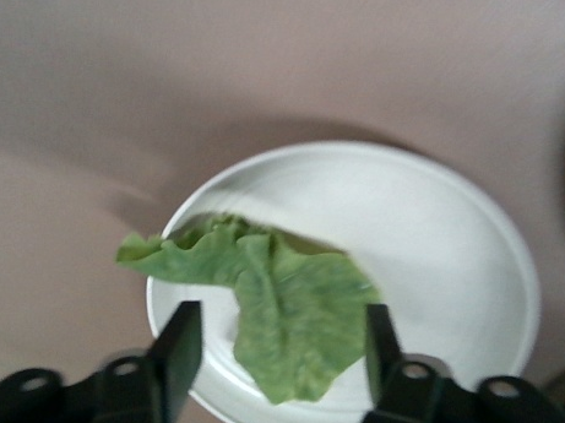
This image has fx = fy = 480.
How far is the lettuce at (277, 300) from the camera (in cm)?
26.1
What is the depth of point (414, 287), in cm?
25.0
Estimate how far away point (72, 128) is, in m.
0.24
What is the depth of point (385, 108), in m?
0.22
